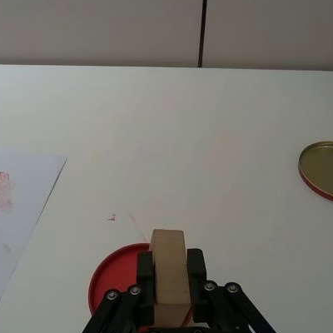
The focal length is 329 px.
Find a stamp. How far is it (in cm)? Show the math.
Position in the image: (167, 250)
Endpoints: (155, 278), (187, 276)
Size in pixels = sqrt((187 - 155)^2 + (278 - 276)^2) = 32 px
Physical size ≈ 1.6 cm
Distance = focal length * physical size / size in pixels = 329 * 1.6 / 32 = 16.4 cm
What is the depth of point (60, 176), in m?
0.274
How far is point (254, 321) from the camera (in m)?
0.136
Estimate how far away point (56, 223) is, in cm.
24.2
